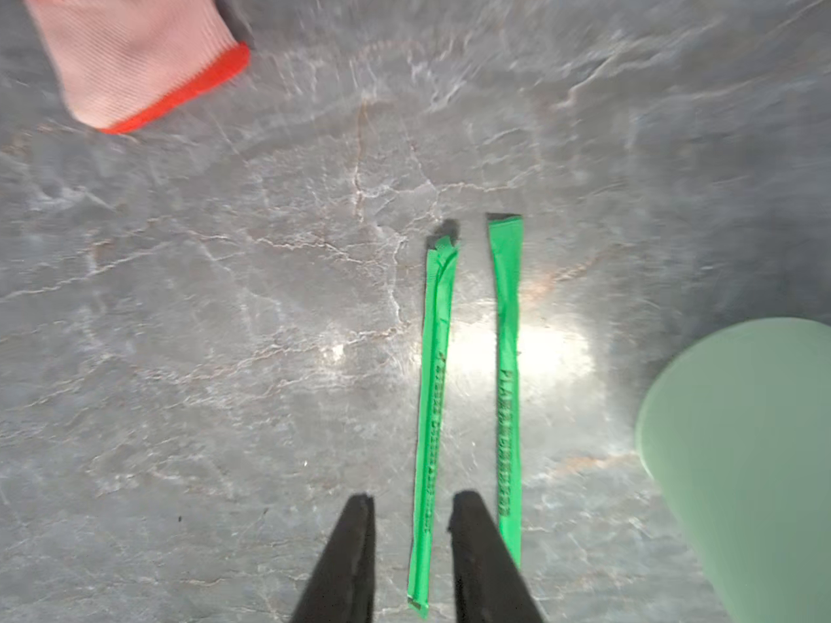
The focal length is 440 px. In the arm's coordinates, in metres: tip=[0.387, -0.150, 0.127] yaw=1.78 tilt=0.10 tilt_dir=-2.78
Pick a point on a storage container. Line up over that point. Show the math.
Storage container: at (777, 459)
Spot straight below the gripper: (407, 295)
Error right in the picture ≈ 0.124 m
Error up in the picture ≈ -0.028 m
Picture right, in the arm's axes = (cos(yaw), sin(yaw)) = (cos(1.78), sin(1.78)) = (-0.208, 0.978)
Picture up, in the arm's axes = (-sin(yaw), cos(yaw)) = (-0.978, -0.208)
Move = error right * picture right + error up * picture up = 0.124 * (-0.208, 0.978) + (-0.028) * (-0.978, -0.208) = (0.002, 0.127) m
Target = tip + move = (0.387, -0.150) + (0.002, 0.127) = (0.389, -0.023) m
Length of the move = sqrt(0.002^2 + 0.127^2) = 0.127 m
Lined up before the move (within 0.02 m)? 0.127 >= 0.02, so no
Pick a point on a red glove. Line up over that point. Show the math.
Red glove: at (108, 6)
Spot straight below the gripper: (407, 295)
Error right in the picture ≈ -0.104 m
Error up in the picture ≈ 0.106 m
Picture right, in the arm's axes = (cos(yaw), sin(yaw)) = (cos(1.78), sin(1.78)) = (-0.208, 0.978)
Picture up, in the arm's axes = (-sin(yaw), cos(yaw)) = (-0.978, -0.208)
Move = error right * picture right + error up * picture up = -0.104 * (-0.208, 0.978) + 0.106 * (-0.978, -0.208) = (-0.082, -0.124) m
Target = tip + move = (0.387, -0.150) + (-0.082, -0.124) = (0.305, -0.274) m
Length of the move = sqrt((-0.082)^2 + (-0.124)^2) = 0.149 m
Lined up before the move (within 0.02 m)? 0.149 >= 0.02, so no
